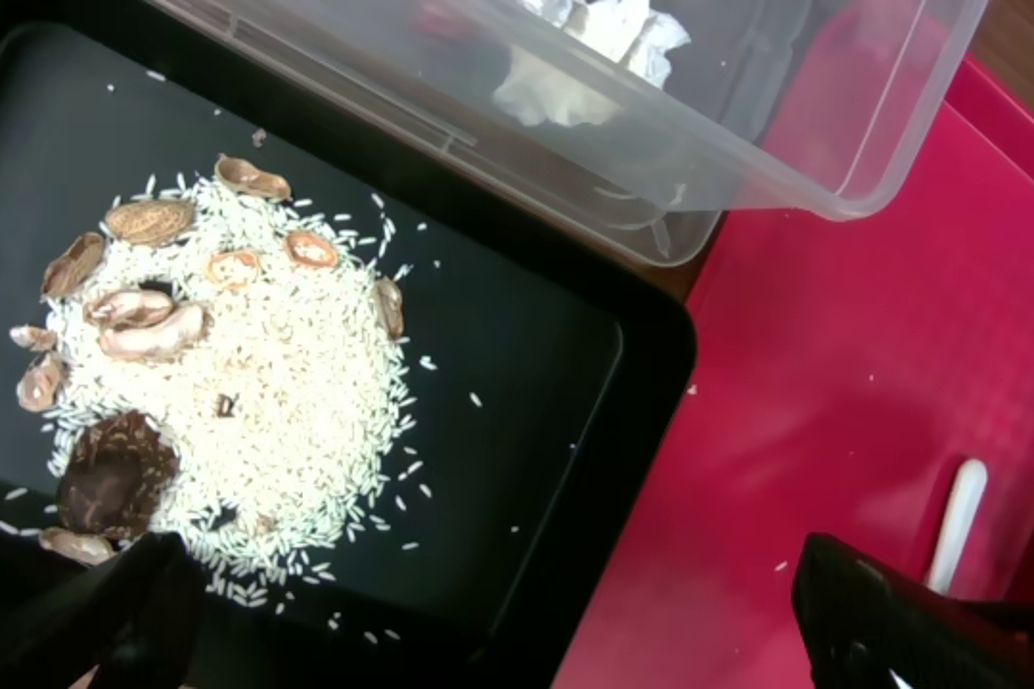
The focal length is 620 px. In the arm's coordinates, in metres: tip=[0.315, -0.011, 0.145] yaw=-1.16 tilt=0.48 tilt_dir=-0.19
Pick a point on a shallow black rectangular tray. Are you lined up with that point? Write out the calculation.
Shallow black rectangular tray: at (550, 335)
Going straight down, the gripper lands at: (383, 407)
Error right in the image ≈ 0.069 m
Error up in the image ≈ 0.028 m
Image right, in the arm's axes = (cos(yaw), sin(yaw)) = (cos(-1.16), sin(-1.16)) = (0.399, -0.917)
Image up, in the arm's axes = (-sin(yaw), cos(yaw)) = (0.917, 0.399)
Move = error right × image right + error up × image up = 0.069 × (0.399, -0.917) + 0.028 × (0.917, 0.399) = (0.053, -0.052) m
Goal = tip + move = (0.315, -0.011) + (0.053, -0.052) = (0.368, -0.063) m
Length of the move = √(0.053² + (-0.052)²) = 0.074 m
Lined up (within 0.02 m)? 0.074 ≥ 0.02, so no
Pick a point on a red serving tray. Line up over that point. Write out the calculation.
Red serving tray: at (904, 328)
Going straight down, the gripper lands at: (383, 407)
Error right in the image ≈ 0.263 m
Error up in the image ≈ 0.031 m
Image right, in the arm's axes = (cos(yaw), sin(yaw)) = (cos(-1.16), sin(-1.16)) = (0.399, -0.917)
Image up, in the arm's axes = (-sin(yaw), cos(yaw)) = (0.917, 0.399)
Move = error right × image right + error up × image up = 0.263 × (0.399, -0.917) + 0.031 × (0.917, 0.399) = (0.133, -0.229) m
Goal = tip + move = (0.315, -0.011) + (0.133, -0.229) = (0.448, -0.240) m
Length of the move = √(0.133² + (-0.229)²) = 0.265 m
Lined up already (within 0.02 m)? 0.265 ≥ 0.02, so no
